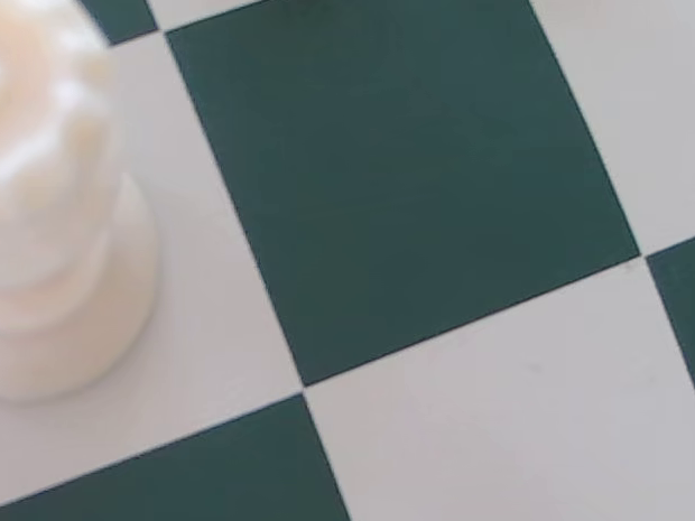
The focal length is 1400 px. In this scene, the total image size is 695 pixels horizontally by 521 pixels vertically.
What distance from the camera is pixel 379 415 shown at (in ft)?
0.42

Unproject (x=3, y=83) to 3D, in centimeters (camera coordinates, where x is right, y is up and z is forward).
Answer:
(-2.0, 1.1, 7.9)

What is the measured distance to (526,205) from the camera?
0.14 metres

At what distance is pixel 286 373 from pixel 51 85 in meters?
0.06

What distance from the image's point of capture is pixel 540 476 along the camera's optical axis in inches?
5.13

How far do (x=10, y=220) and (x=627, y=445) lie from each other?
73 millimetres

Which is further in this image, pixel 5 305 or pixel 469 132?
pixel 469 132

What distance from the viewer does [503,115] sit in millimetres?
138

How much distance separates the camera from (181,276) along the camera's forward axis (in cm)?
12.9

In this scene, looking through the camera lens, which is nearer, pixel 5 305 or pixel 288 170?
pixel 5 305

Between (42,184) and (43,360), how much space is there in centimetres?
4.3

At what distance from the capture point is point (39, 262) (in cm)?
9.4

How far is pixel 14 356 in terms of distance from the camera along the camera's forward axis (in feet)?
0.39

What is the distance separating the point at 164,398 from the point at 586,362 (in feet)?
0.14

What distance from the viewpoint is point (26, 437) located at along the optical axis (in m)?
0.12

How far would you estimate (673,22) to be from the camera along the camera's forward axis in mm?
144

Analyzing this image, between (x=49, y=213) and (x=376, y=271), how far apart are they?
0.05 meters

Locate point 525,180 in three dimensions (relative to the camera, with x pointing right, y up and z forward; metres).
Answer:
(0.018, 0.008, 0.137)

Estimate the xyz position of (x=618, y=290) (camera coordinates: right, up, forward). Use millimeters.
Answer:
(27, -3, 136)
